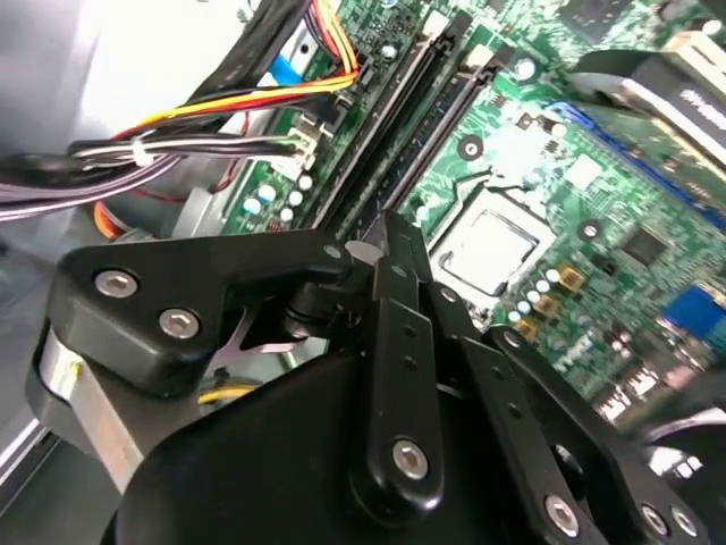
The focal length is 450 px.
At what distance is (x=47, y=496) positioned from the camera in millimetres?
208

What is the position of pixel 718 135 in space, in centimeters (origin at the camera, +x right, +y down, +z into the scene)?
(10.7, -4.0, 13.3)

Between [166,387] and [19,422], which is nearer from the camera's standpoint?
[166,387]

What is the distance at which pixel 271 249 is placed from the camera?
0.106 m

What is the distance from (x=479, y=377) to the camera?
0.092 metres

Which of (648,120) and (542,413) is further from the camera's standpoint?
(648,120)

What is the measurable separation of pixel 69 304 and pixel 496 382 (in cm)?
7.9

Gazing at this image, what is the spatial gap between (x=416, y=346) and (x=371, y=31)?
0.485 ft

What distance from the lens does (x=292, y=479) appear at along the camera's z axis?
62 mm

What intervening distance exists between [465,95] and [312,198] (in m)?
0.080

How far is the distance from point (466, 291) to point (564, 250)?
0.175 feet

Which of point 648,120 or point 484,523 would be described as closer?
point 484,523

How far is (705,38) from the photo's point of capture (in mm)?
172

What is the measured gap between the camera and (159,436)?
0.067 m

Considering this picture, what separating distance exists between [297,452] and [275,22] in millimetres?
118

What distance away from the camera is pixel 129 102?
0.214 meters

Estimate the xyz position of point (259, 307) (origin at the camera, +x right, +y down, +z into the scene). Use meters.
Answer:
(-0.024, 0.009, 0.106)

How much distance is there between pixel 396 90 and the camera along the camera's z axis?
0.179 m

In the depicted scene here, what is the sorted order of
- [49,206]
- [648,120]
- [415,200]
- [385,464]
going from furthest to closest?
[415,200] > [49,206] > [648,120] > [385,464]

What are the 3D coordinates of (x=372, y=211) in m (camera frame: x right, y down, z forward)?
(0.005, -0.027, 0.211)

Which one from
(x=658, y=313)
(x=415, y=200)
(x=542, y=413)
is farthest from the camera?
(x=658, y=313)

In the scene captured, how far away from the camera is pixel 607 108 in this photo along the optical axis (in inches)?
6.18

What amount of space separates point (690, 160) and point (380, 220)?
101 mm
